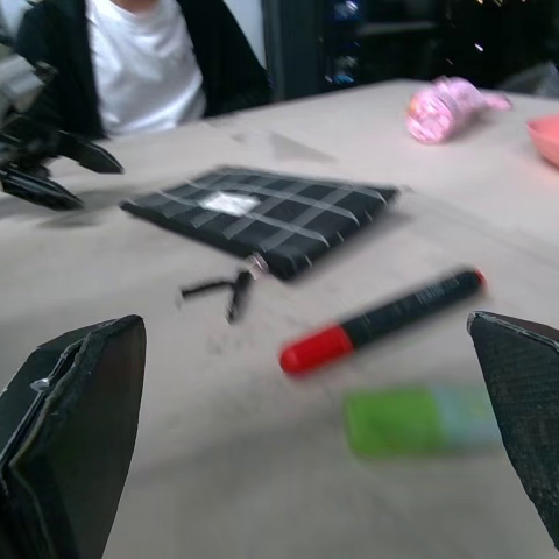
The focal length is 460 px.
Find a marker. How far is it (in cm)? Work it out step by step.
Position in the image: (382, 319)
Endpoints: (375, 306), (388, 335)
Span in pixels = √((388 − 375)² + (335 − 306)²) = 32 px
Actual span ≈ 1.5 cm
Depth = focal length × actual span / span in pixels = 460 × 1.5 / 32 = 21.6 cm
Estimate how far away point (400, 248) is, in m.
0.31
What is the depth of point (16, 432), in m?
0.06
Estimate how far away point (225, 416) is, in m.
0.20
